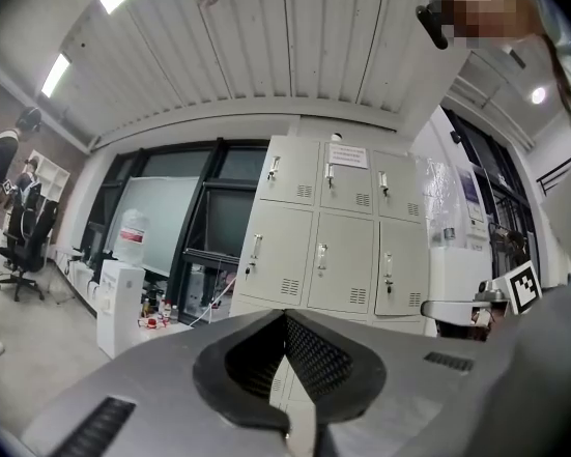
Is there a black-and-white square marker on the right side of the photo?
Yes, there is.

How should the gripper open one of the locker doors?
Grip its handle and pull gently.

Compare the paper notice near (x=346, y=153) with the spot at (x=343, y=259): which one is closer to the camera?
spot at (x=343, y=259)

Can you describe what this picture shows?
A wide-angle view past a dark gripper shows a bank of pale metal lockers in a room with dark-framed windows, a water dispenser and an office chair.

